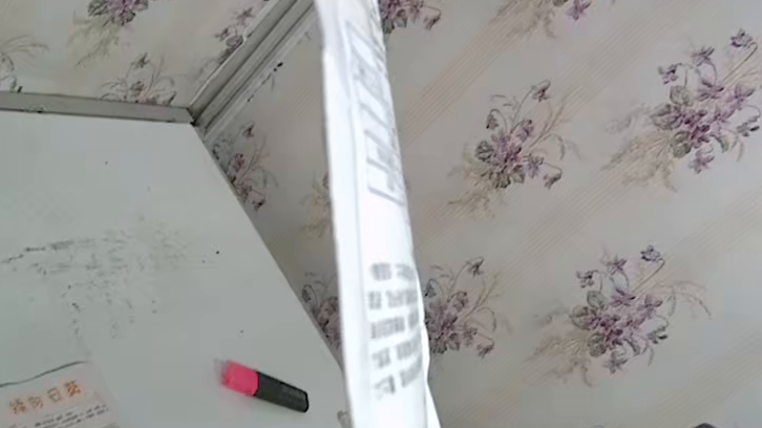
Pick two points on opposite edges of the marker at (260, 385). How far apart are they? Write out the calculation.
Physical size ≈ 9.5 cm
Opposite edges: (224, 373), (307, 401)
Size in the image = sqrt((307 - 224)^2 + (401 - 373)^2) = 88 px
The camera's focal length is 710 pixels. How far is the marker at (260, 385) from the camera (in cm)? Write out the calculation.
Distance = focal length * physical size / size in the image = 710 * 9.5 / 88 = 76.6 cm
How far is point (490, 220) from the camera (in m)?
0.866
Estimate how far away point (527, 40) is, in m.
0.829
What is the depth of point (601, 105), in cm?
80.4
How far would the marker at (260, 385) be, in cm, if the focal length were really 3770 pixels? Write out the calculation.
Distance = focal length * physical size / size in the image = 3770 * 9.5 / 88 = 407.0 cm
